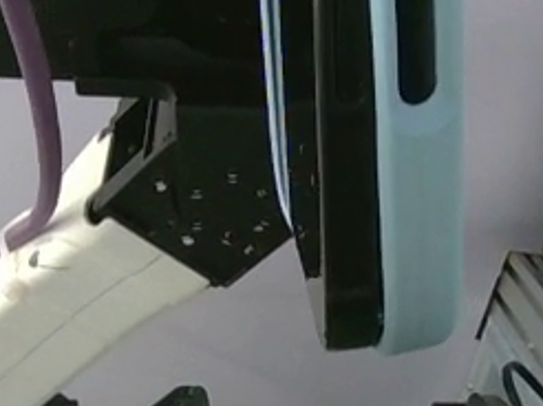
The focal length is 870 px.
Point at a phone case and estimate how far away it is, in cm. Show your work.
Position in the image: (418, 104)
Edges: (373, 64), (461, 59)
Apparent span = sqrt((461 - 373)**2 + (64 - 59)**2) = 88 px
True span ~ 1.0 cm
Depth = focal length * true span / apparent span = 870 * 1.0 / 88 = 9.9 cm
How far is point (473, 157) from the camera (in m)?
0.73
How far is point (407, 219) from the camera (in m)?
0.11
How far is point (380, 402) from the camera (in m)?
0.84
